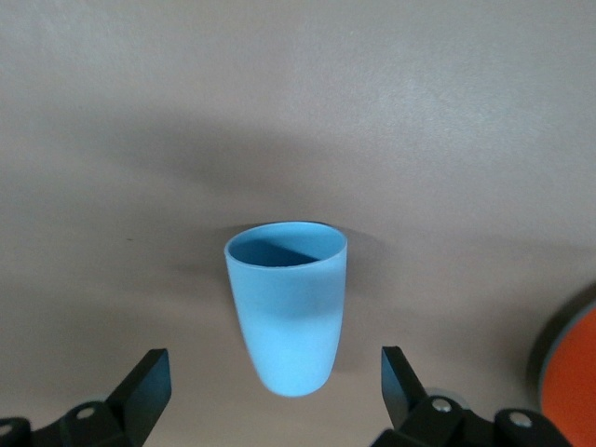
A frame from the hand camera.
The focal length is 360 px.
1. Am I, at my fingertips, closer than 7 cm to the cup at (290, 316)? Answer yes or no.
yes
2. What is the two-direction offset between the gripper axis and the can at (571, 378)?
19.4 cm to the right, then 5.2 cm down
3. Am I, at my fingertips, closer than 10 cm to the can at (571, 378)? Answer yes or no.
no
